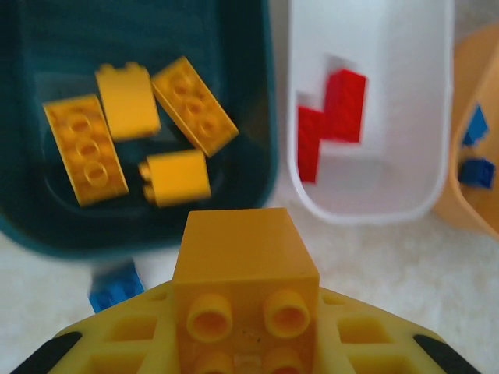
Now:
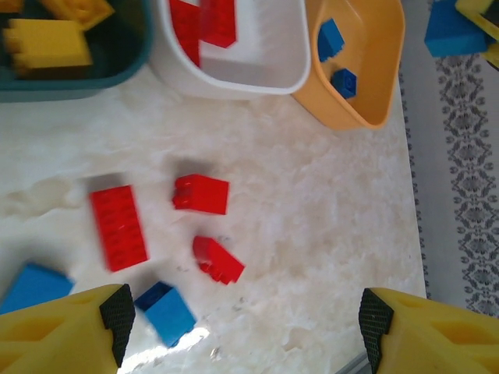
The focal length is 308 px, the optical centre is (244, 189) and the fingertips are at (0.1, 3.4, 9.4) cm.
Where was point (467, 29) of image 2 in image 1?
out of view
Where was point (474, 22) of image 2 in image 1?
out of view
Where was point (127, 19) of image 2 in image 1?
[251, 135]
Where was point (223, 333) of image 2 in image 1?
out of view
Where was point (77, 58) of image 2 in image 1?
[197, 192]
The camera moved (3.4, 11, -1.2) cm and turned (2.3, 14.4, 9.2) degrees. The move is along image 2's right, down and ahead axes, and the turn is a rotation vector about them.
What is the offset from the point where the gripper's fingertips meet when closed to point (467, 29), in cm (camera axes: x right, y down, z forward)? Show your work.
In image 1: out of view, so can't triangulate
Depth by eye ≈ 22.2 cm
Right of the camera ≈ 16.3 cm
Down from the camera ≈ -11.7 cm
Offset = (right, down, depth) - fingertips = (16.3, -11.7, 22.2) - (0.1, 3.4, 9.4) = (16.2, -15.1, 12.8) cm
Between the fingers? no
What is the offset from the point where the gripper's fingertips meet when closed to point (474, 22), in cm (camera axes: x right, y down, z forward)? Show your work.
In image 1: out of view, so can't triangulate
Depth by eye ≈ 21.5 cm
Right of the camera ≈ 16.3 cm
Down from the camera ≈ -11.9 cm
Offset = (right, down, depth) - fingertips = (16.3, -11.9, 21.5) - (0.1, 3.4, 9.4) = (16.2, -15.3, 12.1) cm
Between the fingers? no
